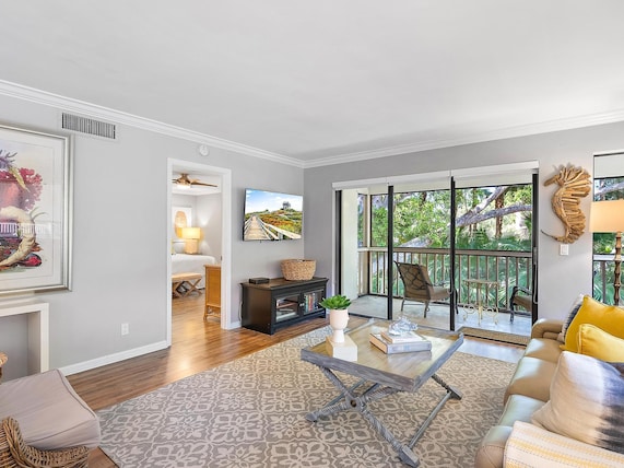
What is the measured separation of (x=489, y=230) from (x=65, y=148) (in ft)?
15.4

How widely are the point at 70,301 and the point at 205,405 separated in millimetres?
1598

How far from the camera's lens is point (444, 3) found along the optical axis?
1772mm

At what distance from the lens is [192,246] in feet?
28.1

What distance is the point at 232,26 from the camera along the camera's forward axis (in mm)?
1957

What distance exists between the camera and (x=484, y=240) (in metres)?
4.51

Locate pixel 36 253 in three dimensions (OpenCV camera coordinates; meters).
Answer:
(-2.29, 0.16, 2.87)

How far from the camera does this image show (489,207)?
439 centimetres

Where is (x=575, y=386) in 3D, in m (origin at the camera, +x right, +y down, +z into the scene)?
(0.87, 0.51, 1.18)

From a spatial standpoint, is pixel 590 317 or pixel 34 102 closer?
pixel 590 317

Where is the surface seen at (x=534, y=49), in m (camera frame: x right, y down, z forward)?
(1.40, -1.16, 2.23)

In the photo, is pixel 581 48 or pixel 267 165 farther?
pixel 267 165

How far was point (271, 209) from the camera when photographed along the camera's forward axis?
497cm

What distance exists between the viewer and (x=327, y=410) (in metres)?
2.37

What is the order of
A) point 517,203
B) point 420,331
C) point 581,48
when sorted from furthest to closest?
point 517,203 → point 420,331 → point 581,48

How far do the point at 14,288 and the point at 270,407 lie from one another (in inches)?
89.1

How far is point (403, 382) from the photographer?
1.93m

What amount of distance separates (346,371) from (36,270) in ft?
8.77

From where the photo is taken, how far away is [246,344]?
3.95 m

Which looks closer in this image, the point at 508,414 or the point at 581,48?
the point at 508,414

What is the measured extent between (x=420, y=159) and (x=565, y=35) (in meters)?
2.55

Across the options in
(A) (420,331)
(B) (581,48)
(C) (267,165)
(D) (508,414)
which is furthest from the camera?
(C) (267,165)

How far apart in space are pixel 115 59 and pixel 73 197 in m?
1.39
